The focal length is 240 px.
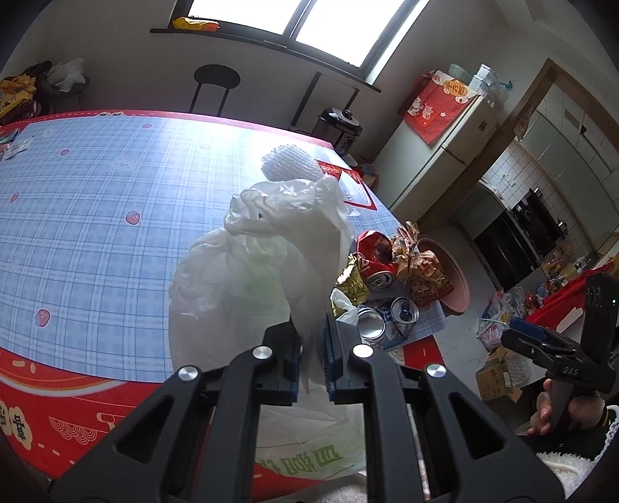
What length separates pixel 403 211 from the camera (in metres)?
1.837

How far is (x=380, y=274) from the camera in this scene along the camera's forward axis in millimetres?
366

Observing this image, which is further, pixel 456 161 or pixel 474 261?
pixel 474 261

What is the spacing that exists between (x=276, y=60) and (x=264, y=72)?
3.88 inches

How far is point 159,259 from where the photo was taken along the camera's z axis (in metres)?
0.271

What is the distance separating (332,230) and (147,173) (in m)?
0.418

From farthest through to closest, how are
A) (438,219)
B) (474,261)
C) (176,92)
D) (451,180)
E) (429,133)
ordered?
(474,261) > (438,219) > (451,180) > (429,133) > (176,92)

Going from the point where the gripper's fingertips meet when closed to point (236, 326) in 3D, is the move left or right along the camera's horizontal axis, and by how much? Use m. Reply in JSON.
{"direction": "left", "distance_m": 0.034}

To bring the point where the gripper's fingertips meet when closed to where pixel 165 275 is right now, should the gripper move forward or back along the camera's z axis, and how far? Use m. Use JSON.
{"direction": "forward", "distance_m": 0.133}

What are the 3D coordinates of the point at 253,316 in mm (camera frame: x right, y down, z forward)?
(-26, 31, 104)

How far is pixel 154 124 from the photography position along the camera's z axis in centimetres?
43.6

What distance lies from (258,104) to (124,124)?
42.45 inches

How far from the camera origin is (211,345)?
103 millimetres

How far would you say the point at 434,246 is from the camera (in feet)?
2.305

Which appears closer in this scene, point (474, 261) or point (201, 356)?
point (201, 356)

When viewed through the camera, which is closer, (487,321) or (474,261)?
(487,321)

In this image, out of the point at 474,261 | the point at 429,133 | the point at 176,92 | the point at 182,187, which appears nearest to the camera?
the point at 182,187

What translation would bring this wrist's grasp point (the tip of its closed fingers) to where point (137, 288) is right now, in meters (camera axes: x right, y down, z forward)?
(-0.211, 0.014, 0.104)

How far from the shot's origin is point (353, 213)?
51.8 cm

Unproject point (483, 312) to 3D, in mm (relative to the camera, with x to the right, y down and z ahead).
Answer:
(1862, 684, 1995)

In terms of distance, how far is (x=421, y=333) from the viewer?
378 millimetres

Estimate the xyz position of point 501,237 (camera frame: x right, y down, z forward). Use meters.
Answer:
(2.594, -0.148, 2.445)

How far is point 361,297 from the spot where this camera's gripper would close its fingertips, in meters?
0.253

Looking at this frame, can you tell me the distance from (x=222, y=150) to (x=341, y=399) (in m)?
0.529

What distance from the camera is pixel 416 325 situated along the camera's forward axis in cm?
38.5

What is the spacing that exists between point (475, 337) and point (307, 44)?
8.791 feet

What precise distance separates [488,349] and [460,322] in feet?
1.622
